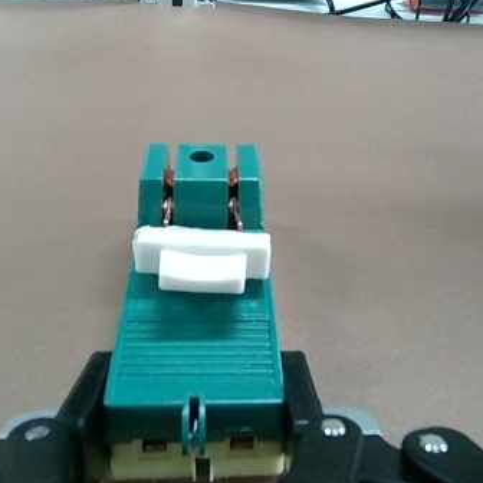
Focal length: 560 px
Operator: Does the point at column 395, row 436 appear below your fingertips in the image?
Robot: Yes.
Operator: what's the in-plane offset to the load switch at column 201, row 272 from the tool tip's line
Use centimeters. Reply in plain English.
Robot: That's 0 cm right and 4 cm up.
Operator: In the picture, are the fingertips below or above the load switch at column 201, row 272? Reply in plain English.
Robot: The fingertips appear below the load switch at column 201, row 272 in the picture.
